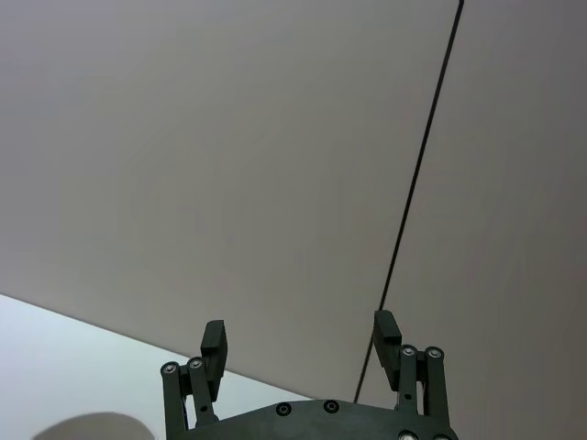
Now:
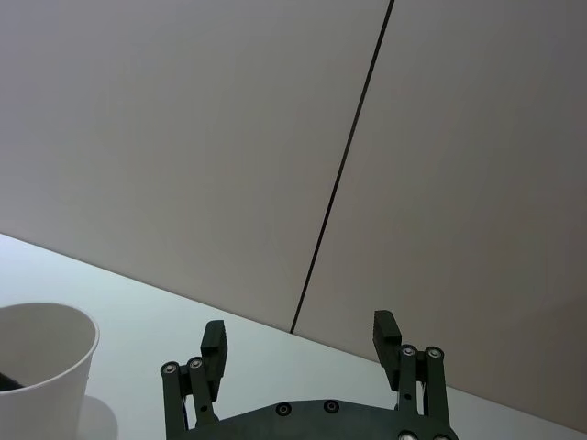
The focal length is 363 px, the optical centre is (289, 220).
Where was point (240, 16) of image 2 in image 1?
[295, 95]
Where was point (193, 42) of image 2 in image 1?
[248, 124]
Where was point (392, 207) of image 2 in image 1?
[477, 282]
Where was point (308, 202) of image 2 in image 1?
[379, 279]
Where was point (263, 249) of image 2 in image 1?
[330, 332]
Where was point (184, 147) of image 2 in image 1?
[241, 228]
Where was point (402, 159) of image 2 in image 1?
[485, 229]
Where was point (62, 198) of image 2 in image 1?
[116, 284]
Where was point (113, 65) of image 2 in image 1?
[167, 152]
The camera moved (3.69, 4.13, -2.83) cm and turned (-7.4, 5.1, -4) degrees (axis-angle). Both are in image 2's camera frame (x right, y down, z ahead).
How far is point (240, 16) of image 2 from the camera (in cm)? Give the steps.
In image 1: (295, 95)
Lens distortion: small
Without the rotation = (295, 95) rotated by (7.4, -5.1, 4) degrees = (273, 39)
Shift in x = 273 - 240 = 33 px
Pixels from centre = 273 - 289 = -16 px
Depth = (focal length * move right - pixels from centre * move ahead) / shift = (363 * 3.69 - (-16) * (-2.83)) / 33 = (1339.47 - 45.28) / 33 = 1294.19 / 33 = 39.2 cm
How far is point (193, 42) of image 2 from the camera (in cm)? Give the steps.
In image 1: (248, 124)
Lens distortion: small
Without the rotation = (248, 124) rotated by (7.4, -5.1, 4) degrees = (221, 66)
Shift in x = 221 - 193 = 28 px
Pixels from centre = 221 - 289 = -68 px
Depth = (focal length * move right - pixels from centre * move ahead) / shift = (363 * 3.69 - (-68) * (-2.83)) / 28 = (1339.47 - 192.44) / 28 = 1147.03 / 28 = 41.0 cm
